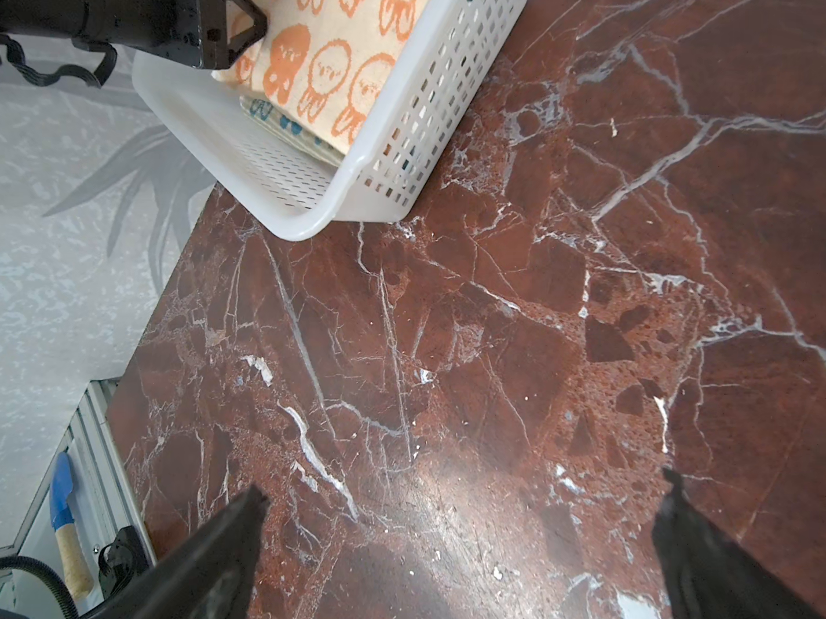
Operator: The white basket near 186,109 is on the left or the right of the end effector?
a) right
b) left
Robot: b
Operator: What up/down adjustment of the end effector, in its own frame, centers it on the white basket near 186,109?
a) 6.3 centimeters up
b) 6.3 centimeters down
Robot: a
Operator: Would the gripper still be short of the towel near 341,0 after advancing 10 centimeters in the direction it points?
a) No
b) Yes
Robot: b
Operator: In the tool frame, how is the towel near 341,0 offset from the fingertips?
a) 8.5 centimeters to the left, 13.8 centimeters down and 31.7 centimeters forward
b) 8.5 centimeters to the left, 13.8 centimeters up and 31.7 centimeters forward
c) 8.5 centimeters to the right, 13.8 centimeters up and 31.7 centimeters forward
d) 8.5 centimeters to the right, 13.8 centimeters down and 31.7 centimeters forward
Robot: b
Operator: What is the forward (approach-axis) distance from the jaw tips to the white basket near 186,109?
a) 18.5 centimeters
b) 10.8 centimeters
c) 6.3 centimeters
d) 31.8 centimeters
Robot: d
